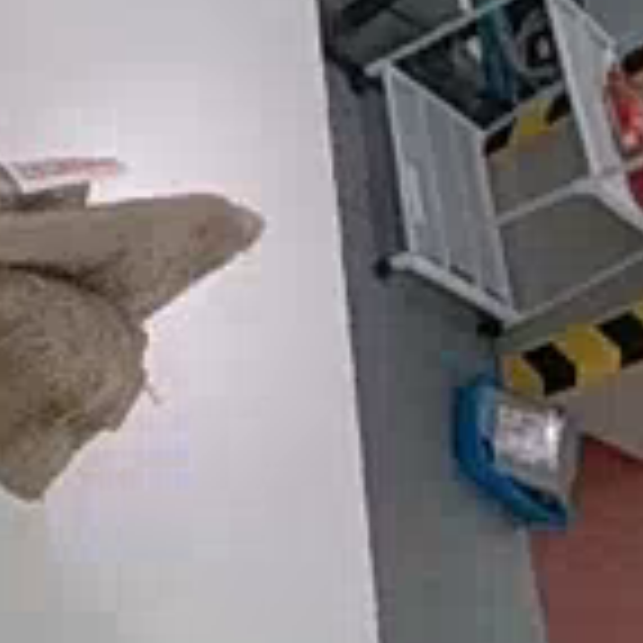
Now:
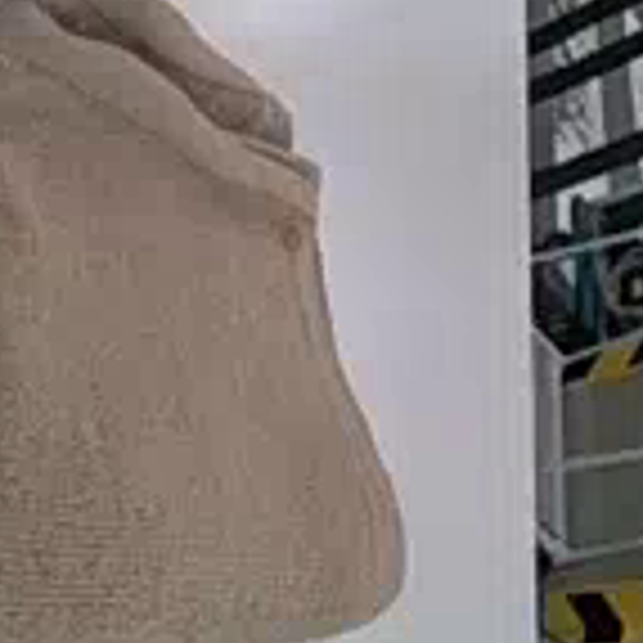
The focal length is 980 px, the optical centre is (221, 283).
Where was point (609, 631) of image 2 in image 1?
[565, 376]
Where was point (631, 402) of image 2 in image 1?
[549, 152]
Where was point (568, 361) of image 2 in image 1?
[488, 134]
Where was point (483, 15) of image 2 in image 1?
out of view
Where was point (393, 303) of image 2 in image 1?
out of view
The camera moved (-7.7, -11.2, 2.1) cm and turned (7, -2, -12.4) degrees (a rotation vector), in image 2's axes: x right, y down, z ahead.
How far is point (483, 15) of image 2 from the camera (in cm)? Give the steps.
Same point in image 1: out of view, so can't triangulate
Depth ≈ 66.5 cm
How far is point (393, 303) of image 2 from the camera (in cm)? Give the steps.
Same point in image 1: out of view, so can't triangulate
Depth ≈ 46.1 cm
